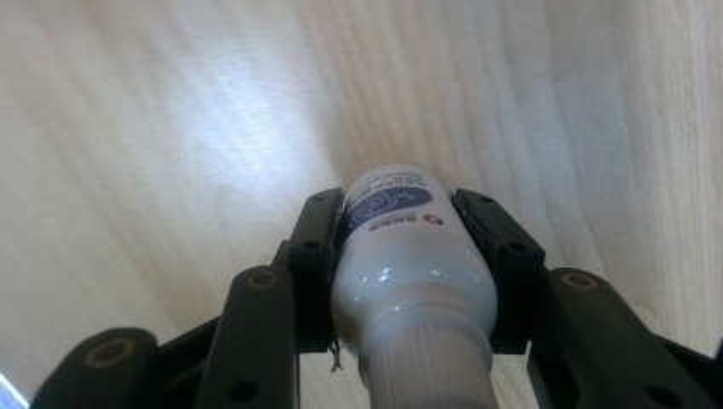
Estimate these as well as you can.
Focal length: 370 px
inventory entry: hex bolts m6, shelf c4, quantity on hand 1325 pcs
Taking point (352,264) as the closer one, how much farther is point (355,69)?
around 4.0 cm

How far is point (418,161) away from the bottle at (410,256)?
around 5.9 cm

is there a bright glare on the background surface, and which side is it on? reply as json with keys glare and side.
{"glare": true, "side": "left"}

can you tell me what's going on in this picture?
a black two-fingered gripper is holding a small white bottle with a ribbed cap and a blue label over a pale wood-grain surface.

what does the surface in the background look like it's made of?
it looks like light-coloured wood or a wood-grain laminate.

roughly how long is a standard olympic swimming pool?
an olympic pool is 50 metres long.

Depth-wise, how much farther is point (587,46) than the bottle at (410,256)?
around 4.2 cm

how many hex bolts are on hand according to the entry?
1325 pcs

